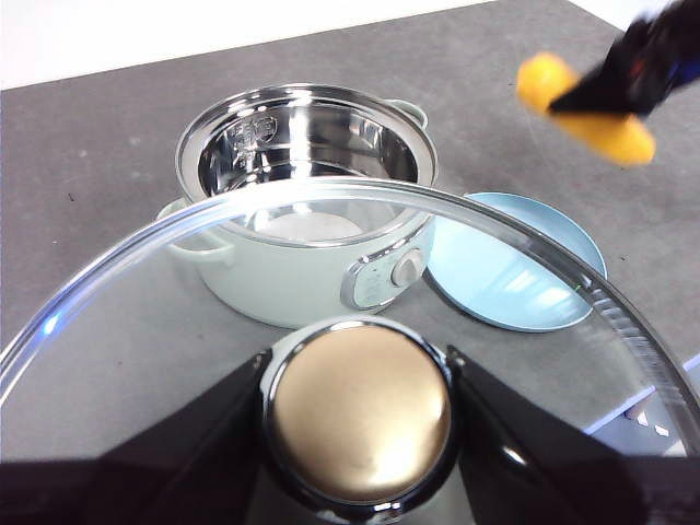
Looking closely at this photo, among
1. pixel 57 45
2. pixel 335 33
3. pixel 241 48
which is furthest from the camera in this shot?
pixel 335 33

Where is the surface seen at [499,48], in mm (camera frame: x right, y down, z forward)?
(257, -391, 909)

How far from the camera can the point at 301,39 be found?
88.5cm

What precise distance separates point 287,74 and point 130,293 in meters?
0.462

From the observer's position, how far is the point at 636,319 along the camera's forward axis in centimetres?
15.6

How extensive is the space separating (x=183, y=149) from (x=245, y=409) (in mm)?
397

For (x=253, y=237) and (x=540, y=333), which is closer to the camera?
(x=253, y=237)

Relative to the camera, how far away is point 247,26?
84.8 cm

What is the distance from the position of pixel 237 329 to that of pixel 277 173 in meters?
0.181

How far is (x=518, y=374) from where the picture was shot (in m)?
0.473

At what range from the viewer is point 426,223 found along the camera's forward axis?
16.93 inches

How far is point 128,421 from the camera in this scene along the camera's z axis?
1.375 feet

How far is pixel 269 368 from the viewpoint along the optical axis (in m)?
0.113

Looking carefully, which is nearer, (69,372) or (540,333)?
(69,372)

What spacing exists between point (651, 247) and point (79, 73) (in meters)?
0.843

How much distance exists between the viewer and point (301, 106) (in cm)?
53.2

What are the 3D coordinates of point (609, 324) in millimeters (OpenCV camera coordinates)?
(82, 20, 163)

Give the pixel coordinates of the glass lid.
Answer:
(165,329)
